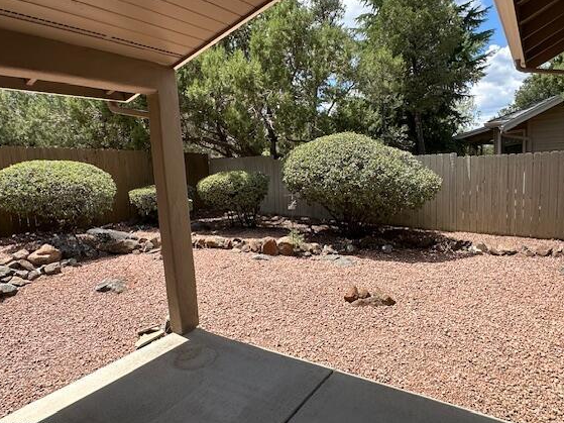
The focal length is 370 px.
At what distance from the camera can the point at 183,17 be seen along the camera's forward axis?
2.06 metres

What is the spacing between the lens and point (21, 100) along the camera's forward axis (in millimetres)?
12787

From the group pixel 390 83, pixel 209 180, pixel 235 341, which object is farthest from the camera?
pixel 390 83

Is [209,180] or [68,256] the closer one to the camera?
[68,256]

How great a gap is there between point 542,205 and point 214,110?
23.7ft

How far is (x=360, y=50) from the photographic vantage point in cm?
1079

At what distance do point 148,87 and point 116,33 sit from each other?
0.50 m

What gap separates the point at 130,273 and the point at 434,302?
383 centimetres

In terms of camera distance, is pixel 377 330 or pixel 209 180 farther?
pixel 209 180

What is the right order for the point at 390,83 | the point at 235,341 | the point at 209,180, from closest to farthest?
the point at 235,341, the point at 209,180, the point at 390,83

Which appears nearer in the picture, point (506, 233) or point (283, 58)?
point (506, 233)

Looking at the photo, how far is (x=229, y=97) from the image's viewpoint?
9.06m

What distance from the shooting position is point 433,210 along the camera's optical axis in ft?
22.8

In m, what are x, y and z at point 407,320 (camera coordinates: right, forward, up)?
(1.12, 3.26, -0.97)

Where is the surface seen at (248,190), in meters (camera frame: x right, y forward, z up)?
(-0.69, 7.69, 0.44)

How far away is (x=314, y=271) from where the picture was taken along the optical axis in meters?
4.82

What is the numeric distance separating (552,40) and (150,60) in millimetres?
4651

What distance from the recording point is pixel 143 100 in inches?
355

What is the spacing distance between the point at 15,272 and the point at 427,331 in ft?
16.5

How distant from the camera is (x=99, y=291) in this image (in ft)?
14.6

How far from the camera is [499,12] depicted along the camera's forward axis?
8.52ft

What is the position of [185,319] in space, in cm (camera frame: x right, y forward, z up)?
(-78, 301, -87)

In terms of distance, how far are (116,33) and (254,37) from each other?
24.5 feet
